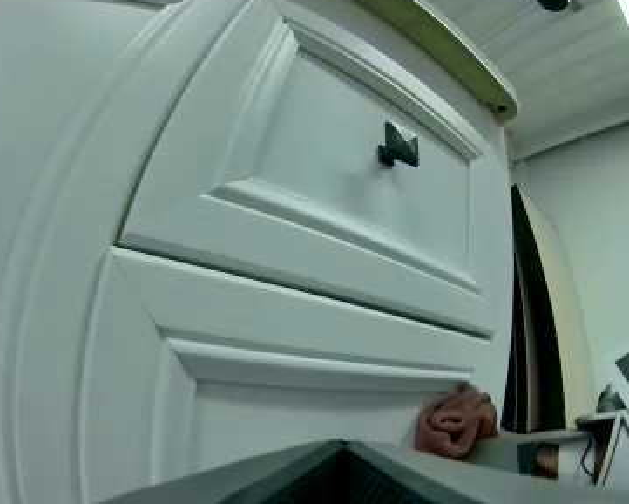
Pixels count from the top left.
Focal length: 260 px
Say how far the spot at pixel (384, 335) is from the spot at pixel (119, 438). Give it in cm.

Looks like 15.2 cm.

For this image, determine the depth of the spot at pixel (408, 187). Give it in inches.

Around 8.0 in.

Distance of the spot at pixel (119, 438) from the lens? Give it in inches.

Somewhere near 3.3 in.

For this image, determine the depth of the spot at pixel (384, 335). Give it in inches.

6.1 in from the camera.

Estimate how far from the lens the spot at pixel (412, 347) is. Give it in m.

That's 0.162 m.

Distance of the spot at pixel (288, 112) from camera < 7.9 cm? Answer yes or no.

no

